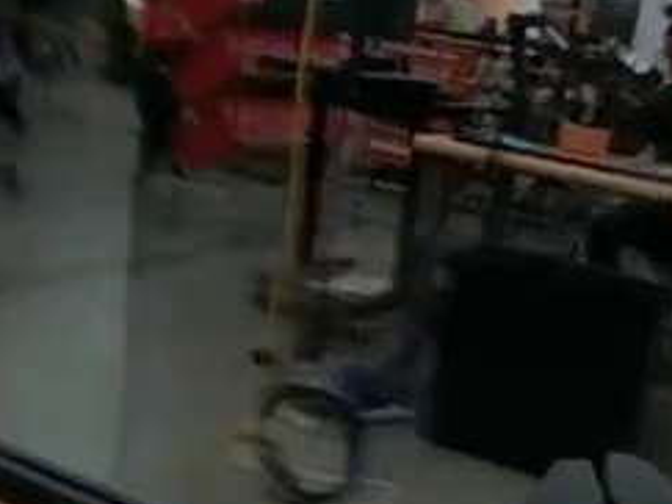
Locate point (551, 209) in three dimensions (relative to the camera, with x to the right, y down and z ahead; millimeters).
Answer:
(694, -138, 2854)

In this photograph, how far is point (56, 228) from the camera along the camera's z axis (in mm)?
4246

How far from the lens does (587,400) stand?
2279 mm

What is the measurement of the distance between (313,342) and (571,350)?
44.49 inches

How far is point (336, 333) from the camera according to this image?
3.24 meters

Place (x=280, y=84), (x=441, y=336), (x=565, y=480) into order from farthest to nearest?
(x=280, y=84)
(x=441, y=336)
(x=565, y=480)

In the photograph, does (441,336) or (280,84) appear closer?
(441,336)

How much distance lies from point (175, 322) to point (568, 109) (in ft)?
5.07

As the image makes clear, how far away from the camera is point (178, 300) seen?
11.605 ft

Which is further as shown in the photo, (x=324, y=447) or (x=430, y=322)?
(x=430, y=322)

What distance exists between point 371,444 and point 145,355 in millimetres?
842

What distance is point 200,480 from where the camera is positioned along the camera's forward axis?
220.9 cm

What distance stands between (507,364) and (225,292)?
1583mm

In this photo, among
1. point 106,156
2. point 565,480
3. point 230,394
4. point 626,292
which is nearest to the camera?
point 565,480

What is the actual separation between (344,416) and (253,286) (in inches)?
67.50

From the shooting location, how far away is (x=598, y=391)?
2.26m

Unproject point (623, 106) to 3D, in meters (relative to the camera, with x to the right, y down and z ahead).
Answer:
(0.935, -0.474, 2.878)

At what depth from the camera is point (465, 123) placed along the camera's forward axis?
303.9cm

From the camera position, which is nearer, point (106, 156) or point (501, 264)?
point (501, 264)

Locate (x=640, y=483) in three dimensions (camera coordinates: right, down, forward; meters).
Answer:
(0.032, 0.024, 0.089)

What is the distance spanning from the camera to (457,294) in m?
2.44

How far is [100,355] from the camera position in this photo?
2897 millimetres

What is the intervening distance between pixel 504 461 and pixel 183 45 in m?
2.48
